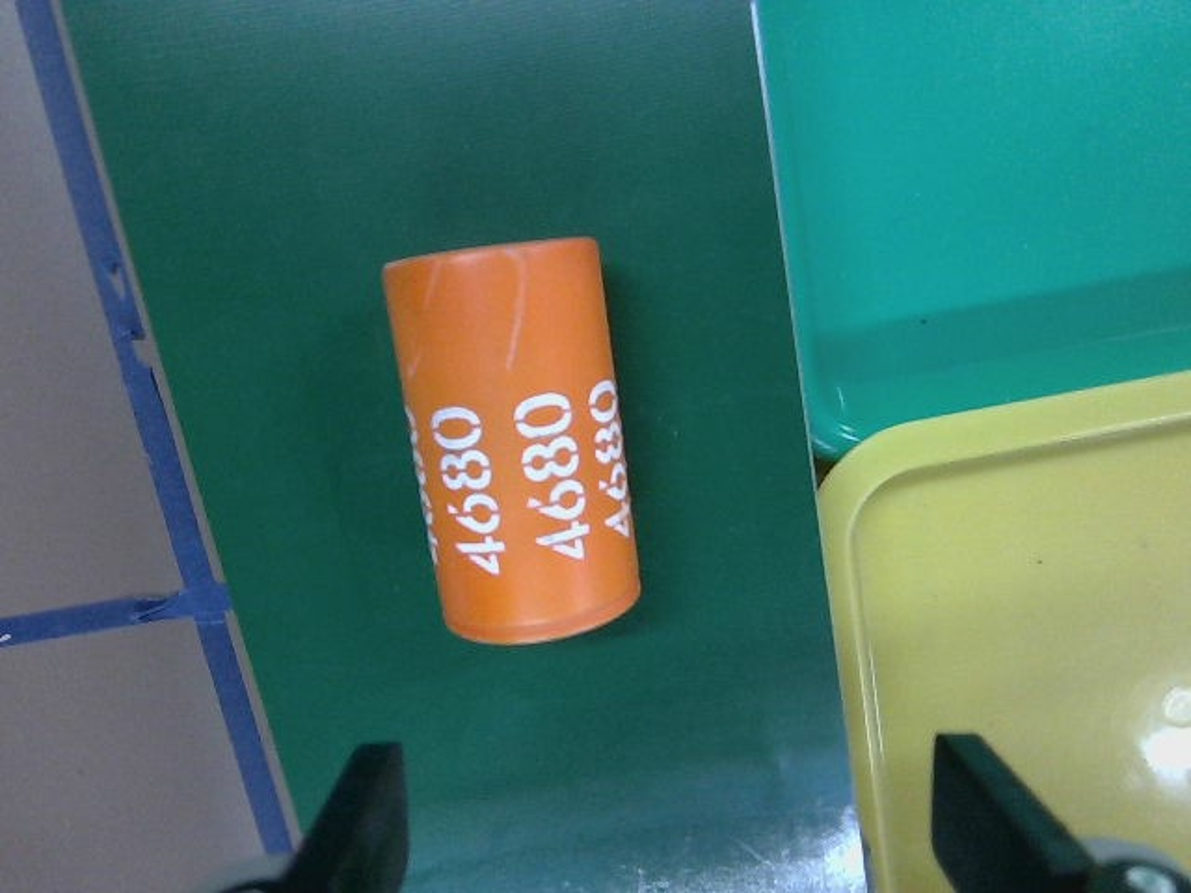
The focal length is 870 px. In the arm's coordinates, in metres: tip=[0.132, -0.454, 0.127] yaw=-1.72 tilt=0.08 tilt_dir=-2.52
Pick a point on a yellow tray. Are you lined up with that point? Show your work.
Yellow tray: pixel (1007, 544)
Going straight down, the gripper lands at: (630, 628)
Error right in the picture ≈ 0.136 m
Error up in the picture ≈ -0.001 m
Picture right, in the arm's axes = (cos(yaw), sin(yaw)) = (cos(-1.72), sin(-1.72)) = (-0.149, -0.989)
Picture up, in the arm's axes = (-sin(yaw), cos(yaw)) = (0.989, -0.149)
Move = error right × picture right + error up × picture up = 0.136 × (-0.149, -0.989) + (-0.001) × (0.989, -0.149) = (-0.021, -0.134) m
New position = tip + move = (0.132, -0.454) + (-0.021, -0.134) = (0.111, -0.588) m
Distance to move = √((-0.021)² + (-0.134)²) = 0.136 m
Lined up (within 0.02 m)? 0.136 ≥ 0.02, so no
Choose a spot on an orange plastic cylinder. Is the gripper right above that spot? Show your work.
Orange plastic cylinder: pixel (503, 324)
Going straight down, the gripper lands at: (630, 628)
Error right in the picture ≈ -0.027 m
Error up in the picture ≈ 0.080 m
Picture right, in the arm's axes = (cos(yaw), sin(yaw)) = (cos(-1.72), sin(-1.72)) = (-0.149, -0.989)
Picture up, in the arm's axes = (-sin(yaw), cos(yaw)) = (0.989, -0.149)
Move = error right × picture right + error up × picture up = -0.027 × (-0.149, -0.989) + 0.080 × (0.989, -0.149) = (0.083, 0.015) m
New position = tip + move = (0.132, -0.454) + (0.083, 0.015) = (0.215, -0.439) m
Distance to move = √(0.083² + 0.015²) = 0.084 m
Lined up (within 0.02 m)? 0.084 ≥ 0.02, so no
